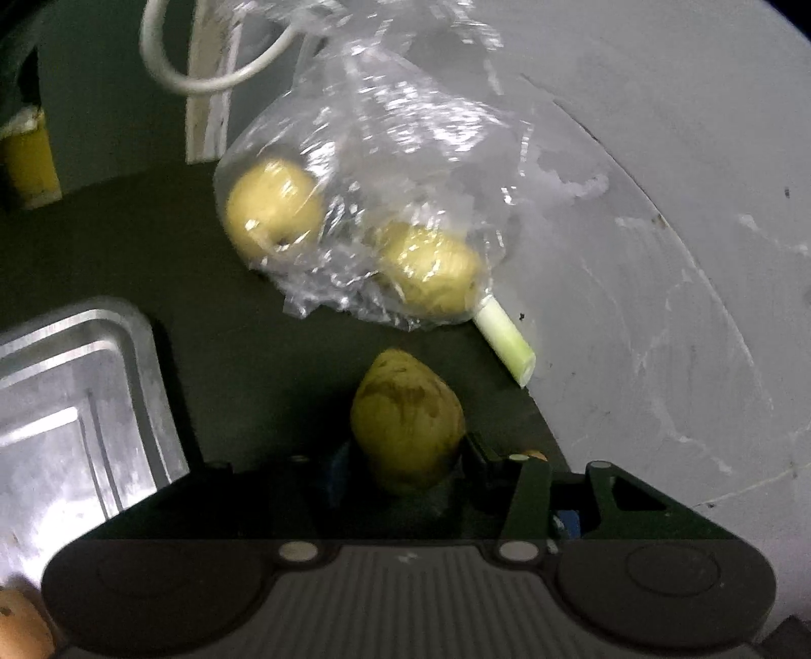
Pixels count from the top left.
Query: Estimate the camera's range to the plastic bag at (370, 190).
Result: 171 millimeters or so.
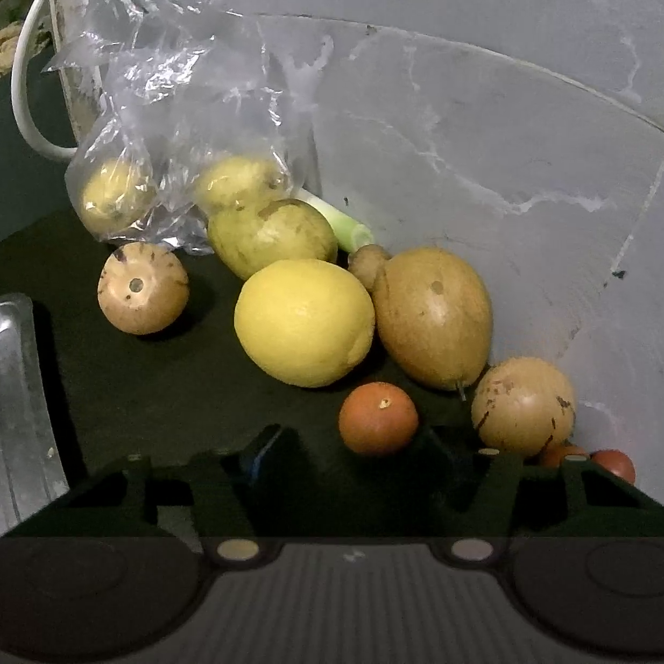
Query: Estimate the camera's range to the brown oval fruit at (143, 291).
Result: 177 millimeters or so.
